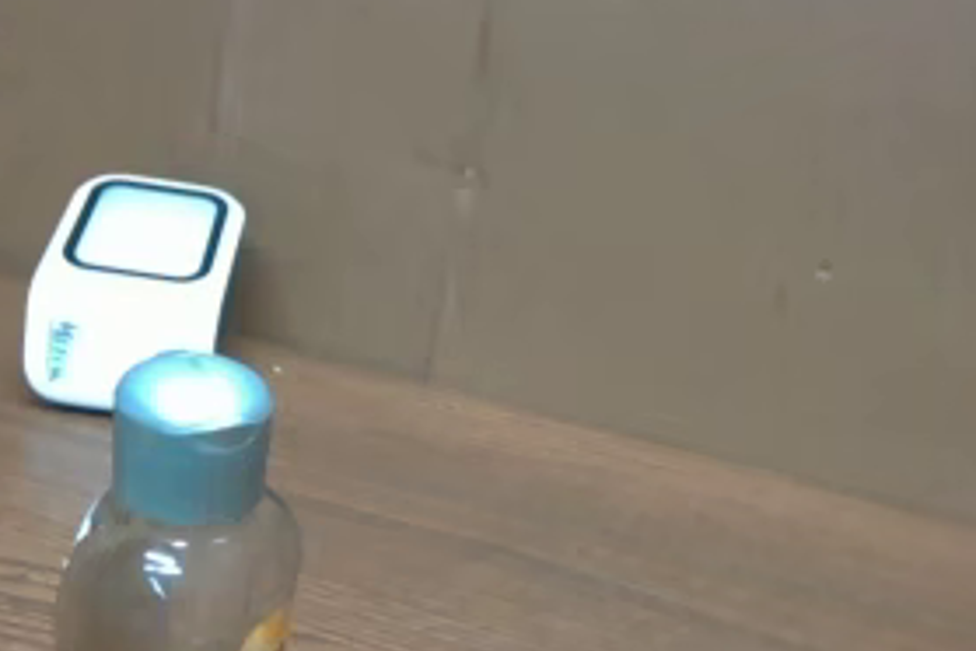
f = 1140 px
**Question:** Looking at this image, is the white barcode scanner at [134, 271] narrow enough for a gripper whose fingers open to 6 cm? Reply YES or NO.
**Answer:** NO

**Question:** If the robot picked up the yellow bottle at [190, 547] and carried it to the white barcode scanner at [134, 271], would that object end up farther from the camera or closer to it than where it started?
**Answer:** farther

**Question:** which way would the yellow bottle at [190, 547] have to go, left or right, to be in the middle of the frame horizontally?
**Answer:** right

**Question:** With the yellow bottle at [190, 547] as the fixed target, is the white barcode scanner at [134, 271] moved down or up in the image?
**Answer:** down

**Question:** Camera stays still; the white barcode scanner at [134, 271] moves. Right or left to be horizontally centred?
**Answer:** right

